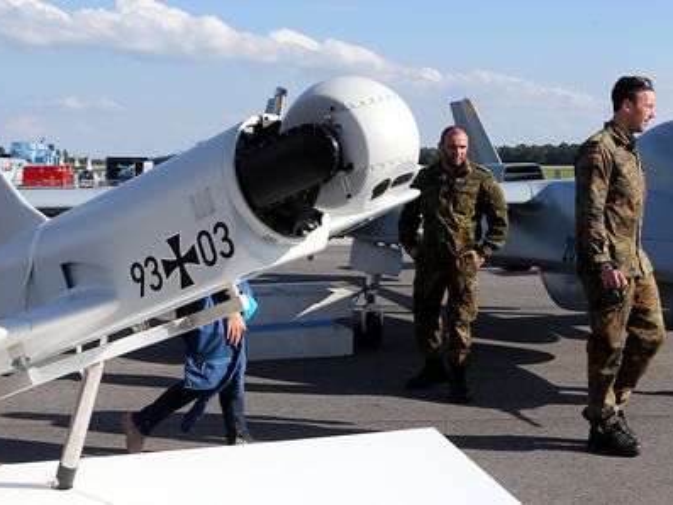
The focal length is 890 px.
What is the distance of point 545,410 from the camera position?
20.9 ft

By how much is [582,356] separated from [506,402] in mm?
2052

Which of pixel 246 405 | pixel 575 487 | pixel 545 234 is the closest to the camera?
pixel 575 487

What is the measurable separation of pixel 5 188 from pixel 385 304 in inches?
369

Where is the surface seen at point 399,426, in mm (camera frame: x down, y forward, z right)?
(1162, 5991, 419)

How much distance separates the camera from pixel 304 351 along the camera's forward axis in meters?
8.29

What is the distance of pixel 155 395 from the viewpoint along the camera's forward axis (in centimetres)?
690

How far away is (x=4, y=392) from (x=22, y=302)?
30cm

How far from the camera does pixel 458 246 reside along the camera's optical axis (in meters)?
6.59

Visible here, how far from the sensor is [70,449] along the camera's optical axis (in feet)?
10.1

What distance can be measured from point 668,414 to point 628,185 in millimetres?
1913

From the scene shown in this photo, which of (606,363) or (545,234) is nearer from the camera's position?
(606,363)

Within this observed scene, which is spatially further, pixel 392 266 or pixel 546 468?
pixel 392 266

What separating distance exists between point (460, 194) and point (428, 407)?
5.20 feet

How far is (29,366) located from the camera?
2605mm

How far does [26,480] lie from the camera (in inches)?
126

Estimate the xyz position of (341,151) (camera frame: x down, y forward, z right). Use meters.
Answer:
(-0.26, 2.33, 0.01)

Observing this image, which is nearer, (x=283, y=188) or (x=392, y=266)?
(x=283, y=188)

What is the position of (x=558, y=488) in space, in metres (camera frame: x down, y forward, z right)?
(1.23, 4.68, 1.16)

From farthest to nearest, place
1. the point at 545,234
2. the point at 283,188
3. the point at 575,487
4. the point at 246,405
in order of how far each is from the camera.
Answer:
the point at 545,234 → the point at 246,405 → the point at 575,487 → the point at 283,188

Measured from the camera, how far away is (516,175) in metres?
13.3

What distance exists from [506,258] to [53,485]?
6.29m

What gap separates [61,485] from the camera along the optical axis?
3114 mm
